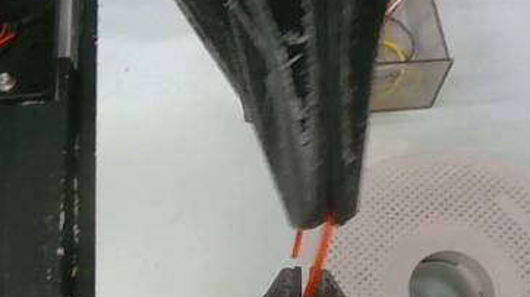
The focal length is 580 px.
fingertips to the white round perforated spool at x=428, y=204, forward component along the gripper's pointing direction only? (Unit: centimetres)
16.5 cm
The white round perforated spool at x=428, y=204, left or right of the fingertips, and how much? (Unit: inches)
Right: 3.1 in
